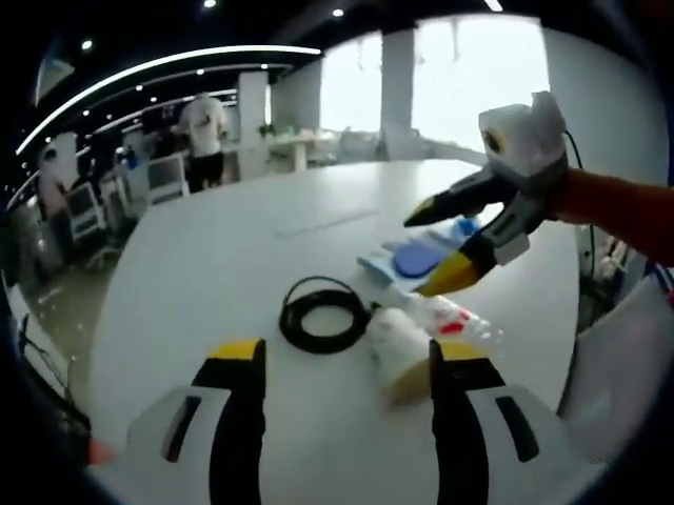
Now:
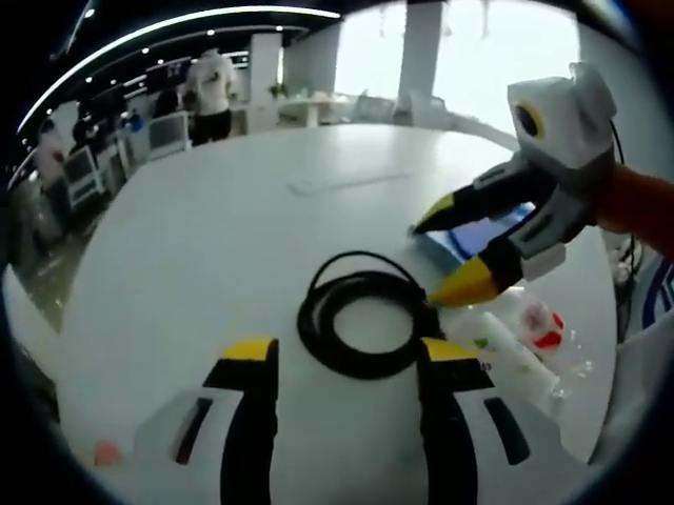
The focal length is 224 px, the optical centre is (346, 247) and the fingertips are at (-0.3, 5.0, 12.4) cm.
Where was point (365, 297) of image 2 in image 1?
[326, 309]
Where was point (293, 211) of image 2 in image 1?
[280, 251]
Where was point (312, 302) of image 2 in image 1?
[286, 313]
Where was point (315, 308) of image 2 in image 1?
[288, 318]
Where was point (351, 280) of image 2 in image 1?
[316, 296]
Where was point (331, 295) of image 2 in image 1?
[300, 307]
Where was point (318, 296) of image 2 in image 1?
[291, 308]
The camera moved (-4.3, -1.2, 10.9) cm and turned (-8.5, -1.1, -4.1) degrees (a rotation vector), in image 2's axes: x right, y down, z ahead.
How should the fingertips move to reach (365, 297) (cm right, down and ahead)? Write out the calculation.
In image 1: (326, 309)
Lens distortion: small
Corrected for the turn = (326, 309) rotated by (8.5, 1.1, 4.1) degrees = (328, 273)
Disparity in x = 328 - 365 = -37 px
Pixels from centre = 328 - 346 = -18 px
Depth = (focal length × move right - pixels from centre × move ahead) / disparity = (224 × (-4.3) - (-18) × 10.9) / (-37) = (-963.2 - (-196.2)) / (-37) = -767 / (-37) = 20.7 cm
Right of the camera ≈ 1.9 cm
Down from the camera ≈ 4.7 cm
Offset = (right, down, depth) - fingertips = (1.9, 4.7, 20.7) - (-0.3, 5.0, 12.4) = (2.2, -0.3, 8.3) cm
Would closing now pinch that exact spot? no
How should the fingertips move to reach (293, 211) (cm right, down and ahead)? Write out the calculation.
In image 1: (280, 251)
Lens distortion: small
Corrected for the turn = (280, 251) rotated by (8.5, 1.1, 4.1) degrees = (285, 213)
Disparity in x = 285 - 293 = -8 px, too small to triangulate
Depth ≈ 30.9 cm
Right of the camera ≈ -7.5 cm
Down from the camera ≈ -5.0 cm
Offset = (right, down, depth) - fingertips = (-7.5, -5.0, 30.9) - (-0.3, 5.0, 12.4) = (-7.2, -10.0, 18.5) cm
Would closing now pinch that exact spot? no
